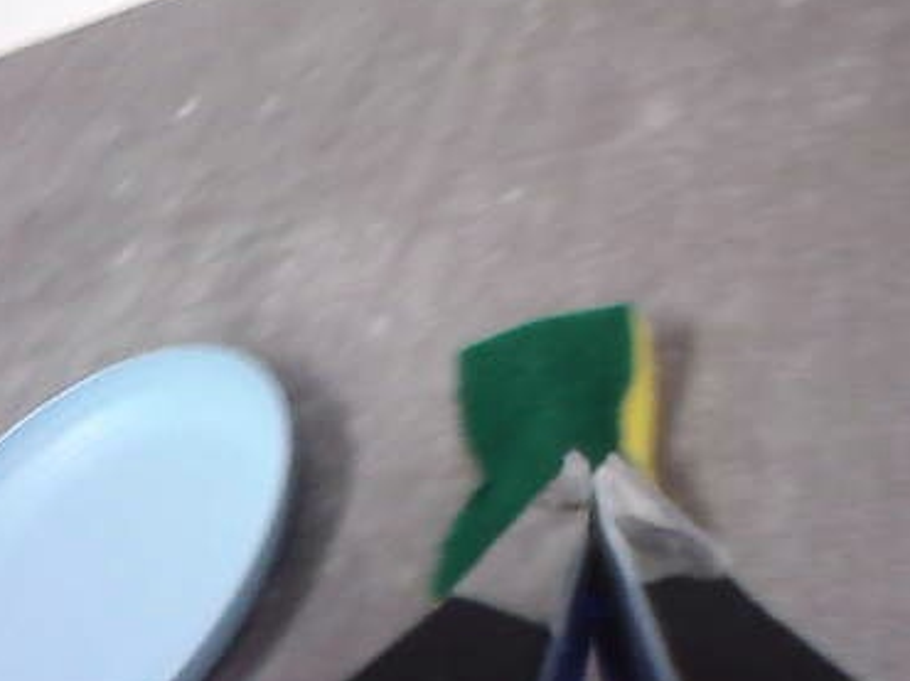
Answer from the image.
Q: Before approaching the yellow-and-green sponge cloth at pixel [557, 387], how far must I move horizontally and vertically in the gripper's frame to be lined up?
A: left: 0.012m, then down: 0.089m
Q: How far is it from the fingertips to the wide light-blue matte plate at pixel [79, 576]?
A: 0.372m
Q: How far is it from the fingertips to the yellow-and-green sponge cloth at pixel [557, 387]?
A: 0.224m
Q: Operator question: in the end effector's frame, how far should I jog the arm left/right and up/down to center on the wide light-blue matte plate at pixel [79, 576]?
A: left: 0.200m, then down: 0.193m
